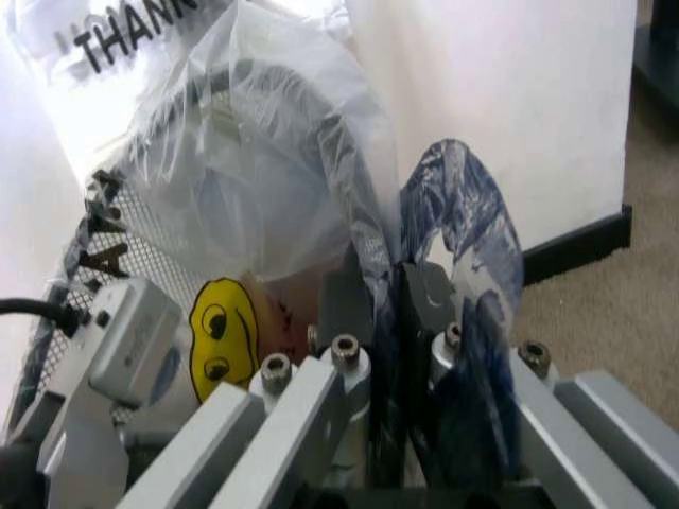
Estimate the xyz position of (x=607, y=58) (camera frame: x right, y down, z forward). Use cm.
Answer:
(34.8, -19.0, 43.5)

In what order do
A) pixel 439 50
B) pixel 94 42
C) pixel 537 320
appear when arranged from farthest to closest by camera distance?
1. pixel 537 320
2. pixel 439 50
3. pixel 94 42

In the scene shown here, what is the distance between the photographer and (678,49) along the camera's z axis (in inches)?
28.23

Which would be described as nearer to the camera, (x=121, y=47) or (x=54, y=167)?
(x=121, y=47)

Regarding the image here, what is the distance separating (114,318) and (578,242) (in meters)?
0.610

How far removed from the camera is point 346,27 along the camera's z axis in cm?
34.8

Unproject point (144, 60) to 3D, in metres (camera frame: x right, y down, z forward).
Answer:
(-0.204, -0.156, 0.363)

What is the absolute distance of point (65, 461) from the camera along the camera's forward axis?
0.410 ft

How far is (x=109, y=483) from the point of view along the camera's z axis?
0.138m

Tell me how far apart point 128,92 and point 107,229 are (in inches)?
8.61

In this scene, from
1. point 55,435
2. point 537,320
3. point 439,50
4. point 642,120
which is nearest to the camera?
point 55,435

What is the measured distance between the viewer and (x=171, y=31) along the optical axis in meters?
0.357

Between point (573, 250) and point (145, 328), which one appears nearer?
point (145, 328)

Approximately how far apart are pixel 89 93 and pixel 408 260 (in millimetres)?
408

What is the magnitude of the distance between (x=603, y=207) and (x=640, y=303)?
11.7 centimetres

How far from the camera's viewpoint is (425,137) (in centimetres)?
45.7

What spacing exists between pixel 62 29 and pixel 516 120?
1.753ft

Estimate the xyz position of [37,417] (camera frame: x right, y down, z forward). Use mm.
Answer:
(-120, 49, 136)

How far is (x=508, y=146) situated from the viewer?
1.543 feet

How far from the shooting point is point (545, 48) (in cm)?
42.6

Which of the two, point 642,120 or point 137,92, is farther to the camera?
point 642,120

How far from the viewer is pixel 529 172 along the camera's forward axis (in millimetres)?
486
